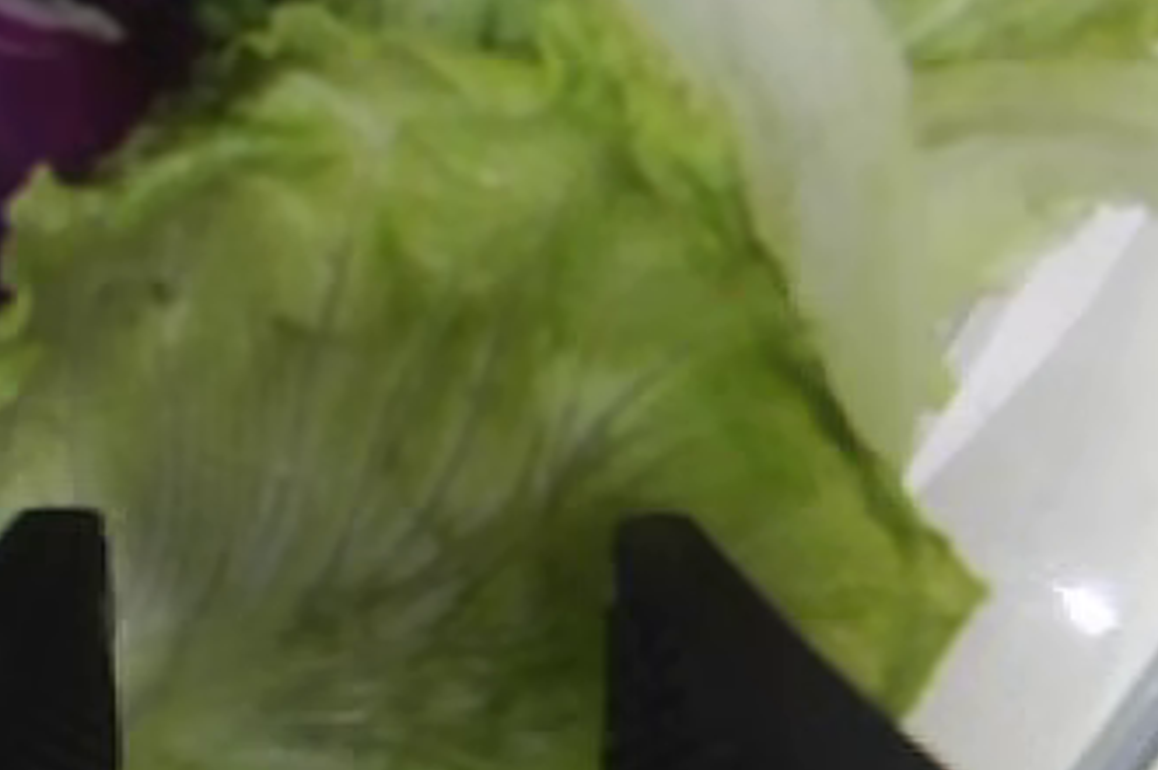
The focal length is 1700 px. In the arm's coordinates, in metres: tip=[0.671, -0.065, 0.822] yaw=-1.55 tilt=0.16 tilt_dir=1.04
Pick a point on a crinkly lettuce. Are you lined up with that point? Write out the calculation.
Crinkly lettuce: pixel (428, 334)
Where the gripper would land: (379, 567)
Offset right in the picture ≈ 0.003 m
Offset up in the picture ≈ 0.020 m
Picture right, in the arm's axes = (cos(yaw), sin(yaw)) = (cos(-1.55), sin(-1.55)) = (0.021, -1.000)
Picture up, in the arm's axes = (-sin(yaw), cos(yaw)) = (1.000, 0.021)
Move = offset right × picture right + offset up × picture up = 0.003 × (0.021, -1.000) + 0.020 × (1.000, 0.021) = (0.020, -0.003) m
New position = tip + move = (0.671, -0.065) + (0.020, -0.003) = (0.691, -0.068) m
Distance to move = √(0.020² + (-0.003)²) = 0.02022 m
Lined up (within 0.02 m)? 0.02022 ≥ 0.02, so no
